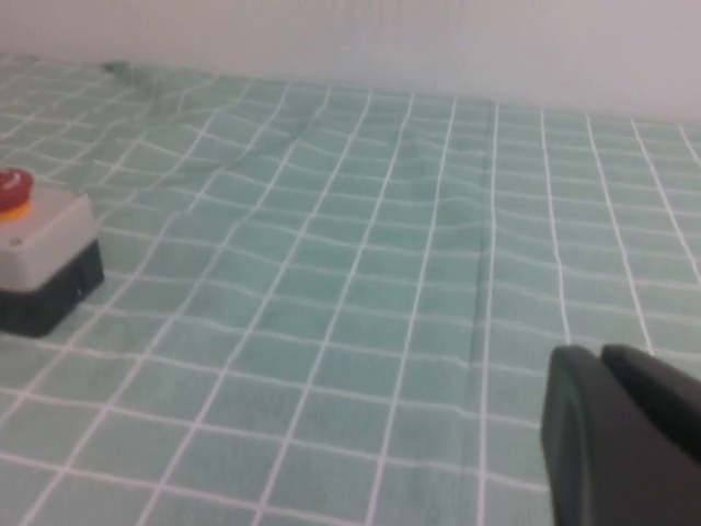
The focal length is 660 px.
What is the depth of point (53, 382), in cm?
36.4
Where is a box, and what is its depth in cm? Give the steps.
Pixel: (44, 247)
Edges: (52, 186), (52, 328)
Apparent size = 328 − 186 = 142 px
True size ≈ 8.8 cm
Depth = focal length × true size ÷ apparent size = 660 × 8.8 ÷ 142 = 40.9 cm
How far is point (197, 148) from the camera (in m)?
0.633
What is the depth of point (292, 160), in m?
0.612
